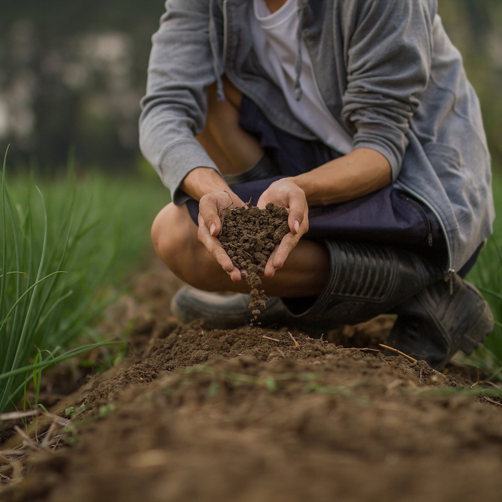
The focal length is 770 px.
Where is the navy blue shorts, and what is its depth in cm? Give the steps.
Pixel: (349, 216)
Edge pixels: (240, 126), (471, 266)
Apparent size = √((471 - 240)² + (266 - 126)²) = 270 px
Actual size ≈ 45.0 cm
Depth = focal length × actual size / apparent size = 770 × 45.0 / 270 = 128.3 cm
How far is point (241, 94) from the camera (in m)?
1.468
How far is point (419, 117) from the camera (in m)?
1.361
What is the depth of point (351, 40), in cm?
131.9
